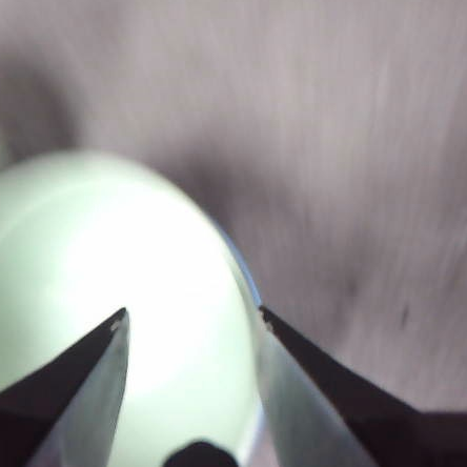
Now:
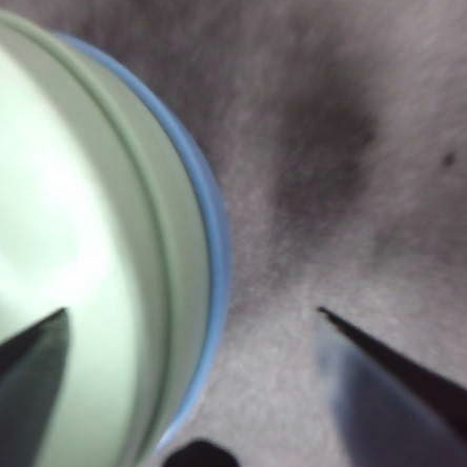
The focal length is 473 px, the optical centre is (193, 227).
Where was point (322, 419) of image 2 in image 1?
out of view
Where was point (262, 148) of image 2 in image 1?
[275, 288]
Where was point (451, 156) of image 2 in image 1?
[407, 313]
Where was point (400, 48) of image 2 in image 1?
[375, 237]
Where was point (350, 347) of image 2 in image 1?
on the gripper
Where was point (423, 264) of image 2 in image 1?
[387, 388]
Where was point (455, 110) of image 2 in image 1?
[410, 283]
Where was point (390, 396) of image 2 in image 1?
on the gripper
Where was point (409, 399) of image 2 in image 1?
on the gripper
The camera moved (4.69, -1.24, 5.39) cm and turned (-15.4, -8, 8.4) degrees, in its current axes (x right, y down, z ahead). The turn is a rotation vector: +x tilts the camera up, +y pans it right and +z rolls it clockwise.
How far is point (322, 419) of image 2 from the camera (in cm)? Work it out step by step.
Match in image 1: out of view, so can't triangulate
Depth by eye ≈ 17.0 cm
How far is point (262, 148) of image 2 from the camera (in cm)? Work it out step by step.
Match in image 1: (275, 288)
Lens distortion: small
Corrected for the turn = (275, 288) rotated by (15.4, 8, -8.4) degrees = (345, 142)
Disparity in x = 345 - 262 = 83 px
Pixels from centre = 345 - 193 = 152 px
Depth = (focal length · move right - pixels from centre · move ahead) / disparity = (473 · 4.69 - 152 · 5.39) / 83 = (2218.37 - 819.28) / 83 = 1399.09 / 83 = 16.9 cm
